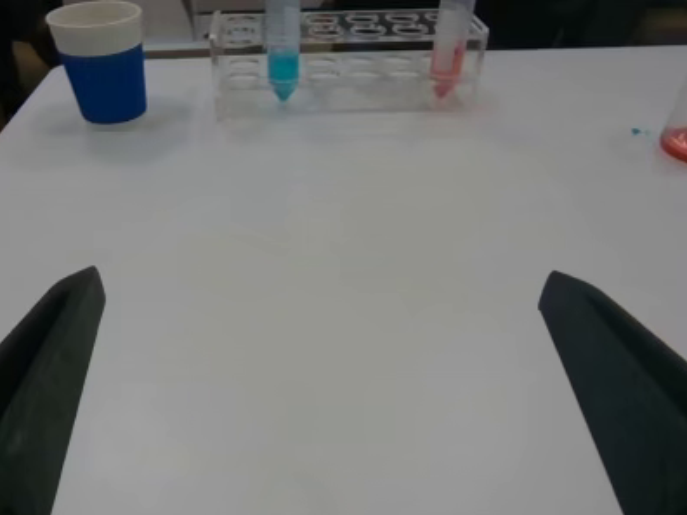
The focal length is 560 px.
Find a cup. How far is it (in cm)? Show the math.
Location: (98, 26)
Edges: (63, 65), (143, 60)
Apparent span = √((143 − 63)² + (65 − 60)²) = 80 px
True span ≈ 6.5 cm
Depth = focal length × true span / apparent span = 560 × 6.5 / 80 = 45.5 cm
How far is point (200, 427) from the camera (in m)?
0.269
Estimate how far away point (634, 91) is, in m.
0.544
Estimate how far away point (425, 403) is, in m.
0.277
